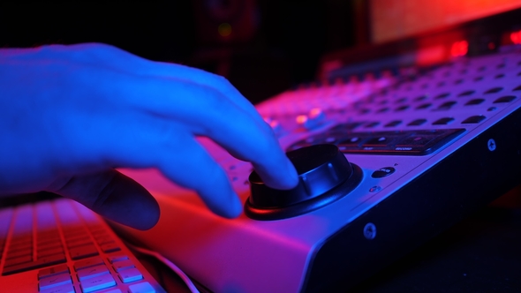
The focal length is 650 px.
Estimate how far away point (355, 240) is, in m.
0.304
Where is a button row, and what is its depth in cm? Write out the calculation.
Pixel: (385, 141)
Edges: (288, 148), (463, 131)
Size in the image = √((463 − 288)² + (148 − 131)²) = 176 px
True size ≈ 10.1 cm
Depth = focal length × true size / size in the image = 650 × 10.1 / 176 = 37.3 cm
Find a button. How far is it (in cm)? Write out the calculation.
Pixel: (92, 272)
Edges: (78, 275), (108, 268)
Size in the image = √((108 − 78)² + (275 − 268)²) = 31 px
True size ≈ 1.7 cm
Depth = focal length × true size / size in the image = 650 × 1.7 / 31 = 35.6 cm
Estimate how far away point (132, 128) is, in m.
0.281
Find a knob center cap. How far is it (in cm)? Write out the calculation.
Pixel: (310, 181)
Edges: (245, 209), (346, 159)
Size in the image = √((346 − 245)² + (209 − 159)²) = 113 px
True size ≈ 5.7 cm
Depth = focal length × true size / size in the image = 650 × 5.7 / 113 = 32.8 cm
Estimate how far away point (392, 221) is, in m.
0.315
